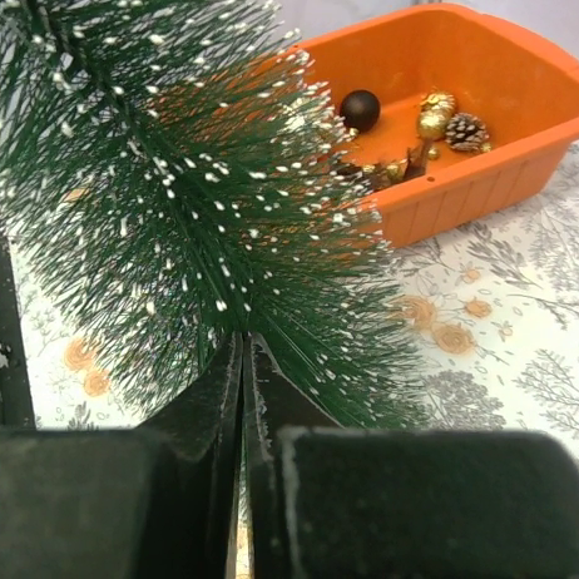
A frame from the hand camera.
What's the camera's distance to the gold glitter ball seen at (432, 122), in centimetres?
54.2 centimetres

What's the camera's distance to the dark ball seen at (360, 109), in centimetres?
56.3 centimetres

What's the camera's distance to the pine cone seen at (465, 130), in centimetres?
51.5 centimetres

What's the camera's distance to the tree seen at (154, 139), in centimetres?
13.5 centimetres

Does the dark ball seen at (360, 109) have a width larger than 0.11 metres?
No

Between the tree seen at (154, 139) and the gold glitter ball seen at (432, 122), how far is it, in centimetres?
48.8 centimetres

